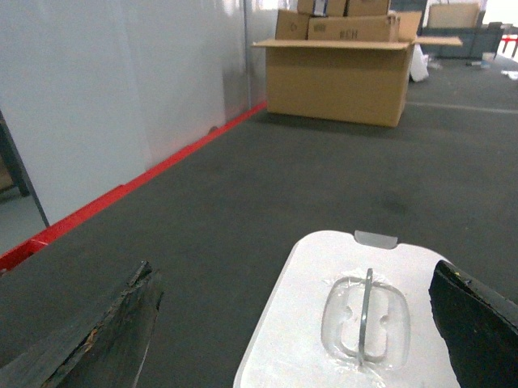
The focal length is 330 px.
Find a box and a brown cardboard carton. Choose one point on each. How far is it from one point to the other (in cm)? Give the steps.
Box: pixel (367, 28), depth ≈ 96.9 cm
Brown cardboard carton: pixel (369, 11), depth ≈ 97.5 cm
Offset across the image ≈ 5.6 cm
Depth offset = 97.5 - 96.9 = 0.6 cm
Distance = sqrt(offset across the image^2 + depth offset^2) = sqrt(5.6^2 + 0.6^2) = 5.6 cm
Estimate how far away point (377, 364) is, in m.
0.33
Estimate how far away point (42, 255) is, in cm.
52.9
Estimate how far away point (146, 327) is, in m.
0.09
